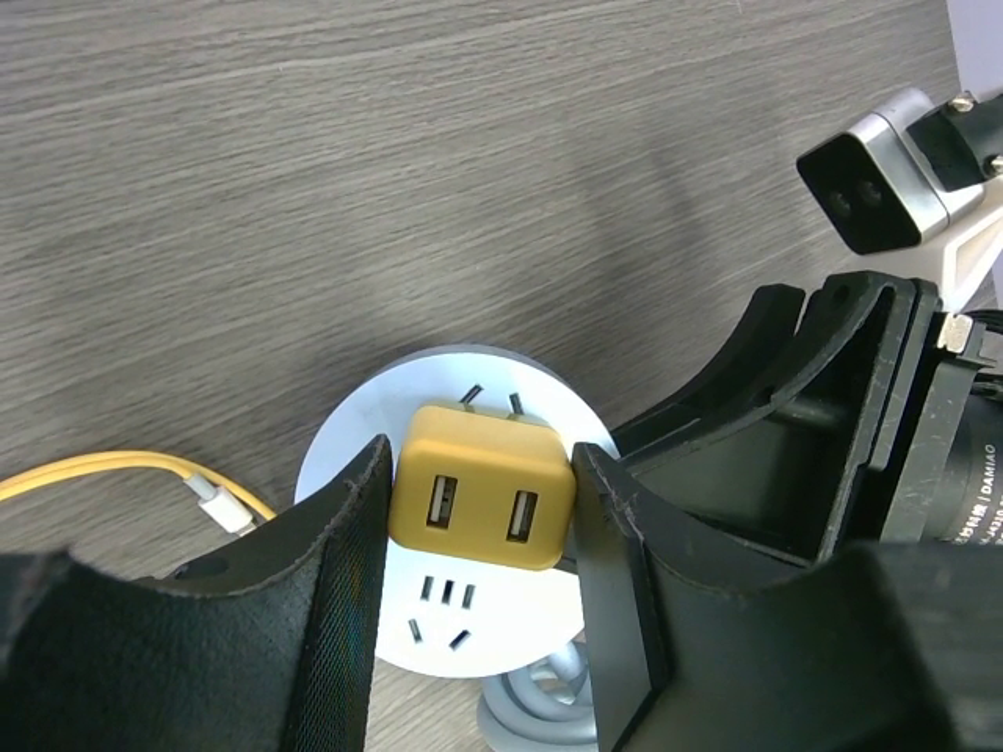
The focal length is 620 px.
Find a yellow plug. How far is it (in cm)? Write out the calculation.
Position in the image: (478, 488)
Edges: (399, 470), (571, 505)
Size in pixels = √((571 − 399)² + (505 − 470)²) = 176 px
Actual size ≈ 3.9 cm
Depth = focal length × actual size ÷ size in pixels = 620 × 3.9 ÷ 176 = 13.7 cm
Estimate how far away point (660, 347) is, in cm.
27.1
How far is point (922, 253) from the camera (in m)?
0.19
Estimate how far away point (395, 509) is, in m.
0.14
